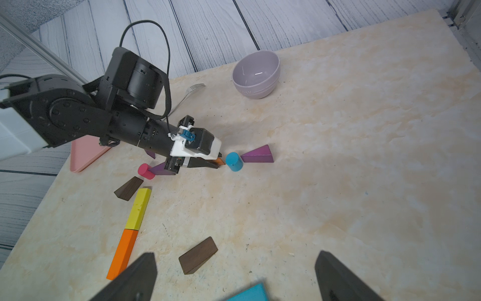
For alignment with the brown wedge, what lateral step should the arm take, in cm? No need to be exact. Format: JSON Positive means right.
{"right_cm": -7}
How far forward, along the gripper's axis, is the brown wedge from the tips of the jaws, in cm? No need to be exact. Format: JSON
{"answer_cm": 13}
